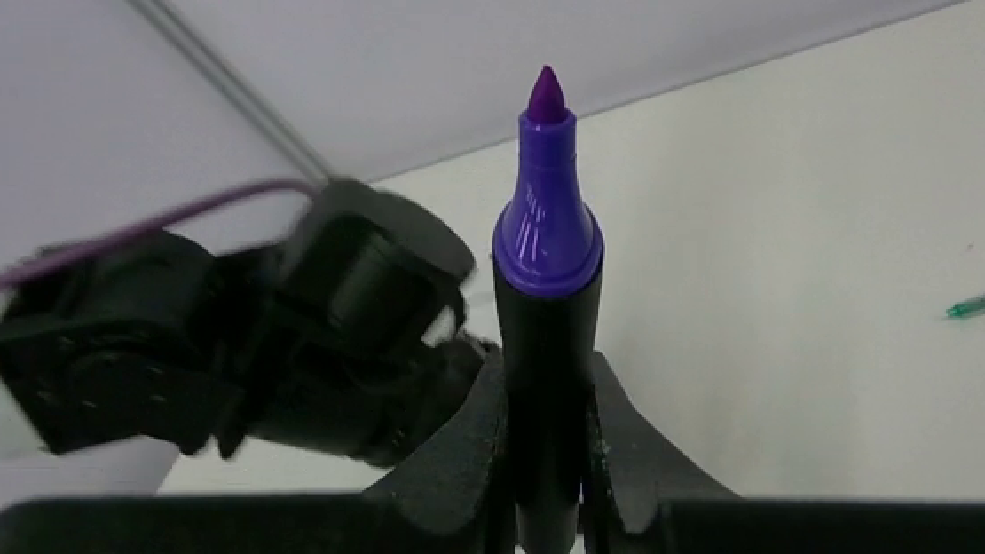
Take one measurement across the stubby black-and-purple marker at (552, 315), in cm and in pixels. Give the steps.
Real span: about 1.5 cm
Edges: (499, 315), (597, 315)
Span in pixels = 597 - 499 = 98 px
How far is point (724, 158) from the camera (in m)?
0.624
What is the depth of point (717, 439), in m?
0.445
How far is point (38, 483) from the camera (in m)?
0.729
